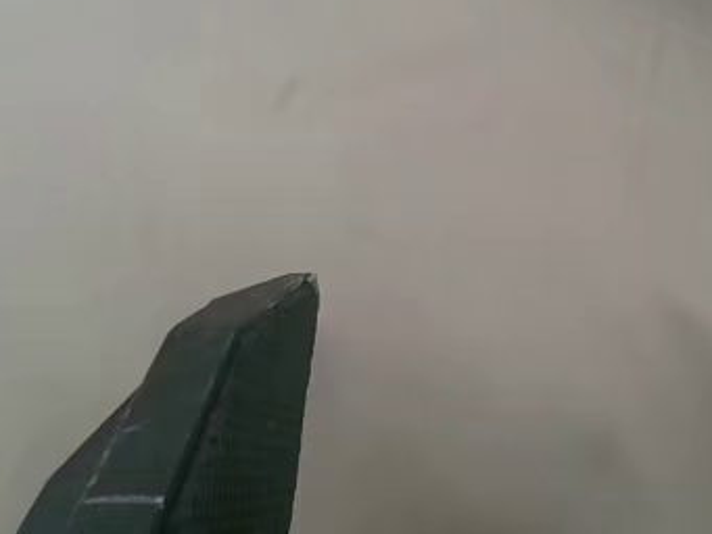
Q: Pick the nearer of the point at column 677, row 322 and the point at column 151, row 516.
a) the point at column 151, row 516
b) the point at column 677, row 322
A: a
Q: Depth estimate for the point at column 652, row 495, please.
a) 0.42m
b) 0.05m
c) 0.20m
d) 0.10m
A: d
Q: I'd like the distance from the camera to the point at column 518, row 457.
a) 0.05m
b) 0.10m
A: b
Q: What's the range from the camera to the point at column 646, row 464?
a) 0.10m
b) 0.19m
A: a
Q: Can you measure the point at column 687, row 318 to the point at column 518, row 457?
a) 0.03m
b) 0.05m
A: a
